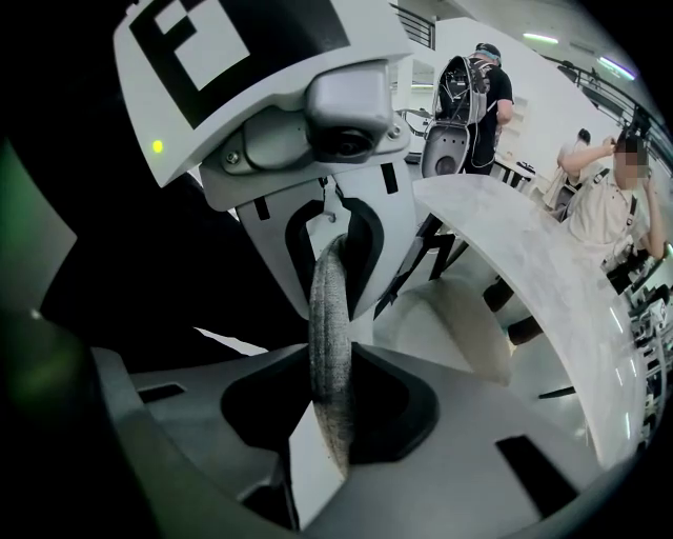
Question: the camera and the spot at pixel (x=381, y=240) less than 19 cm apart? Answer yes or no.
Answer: yes

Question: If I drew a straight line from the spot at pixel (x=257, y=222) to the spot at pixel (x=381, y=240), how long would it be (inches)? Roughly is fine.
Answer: about 3 in

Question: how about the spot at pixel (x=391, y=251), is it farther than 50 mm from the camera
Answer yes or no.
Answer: yes

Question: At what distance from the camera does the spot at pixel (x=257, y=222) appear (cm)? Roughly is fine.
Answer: about 10 cm

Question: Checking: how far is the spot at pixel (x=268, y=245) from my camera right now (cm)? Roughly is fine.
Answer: about 10 cm

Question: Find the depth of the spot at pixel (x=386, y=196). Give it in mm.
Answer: about 97 mm

